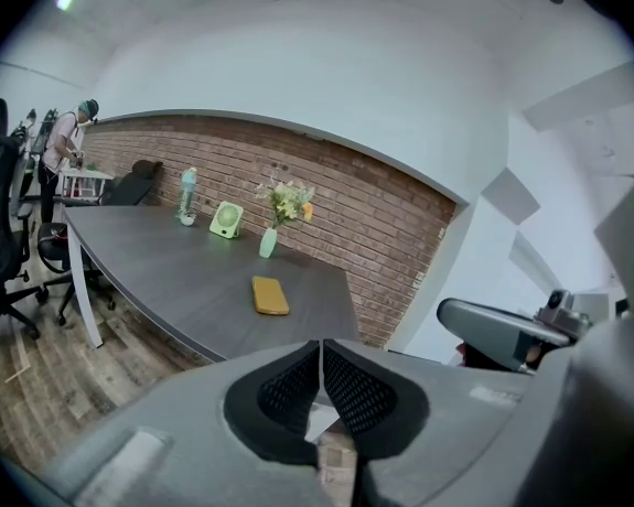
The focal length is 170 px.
- What is the distance between the camera and the calculator @ (269, 295)?
- Around 40.8 cm.
- Camera-to-pixel (449, 272) range?
- Somewhere near 76.1 cm.
- Estimate depth: pixel (277, 152).
- Depth: 93.7 cm.
- Taking depth into account, what's the distance between pixel (216, 189) and the calculator @ (269, 295)?
- Best guess: 99.3 cm.
- Say whether pixel (344, 321) sits closer to the lens than pixel (216, 189) does. Return a boolean.
- True
- How far apart are pixel (332, 215) and pixel (449, 272) in real space, point to point?
- It's about 74.6 cm.
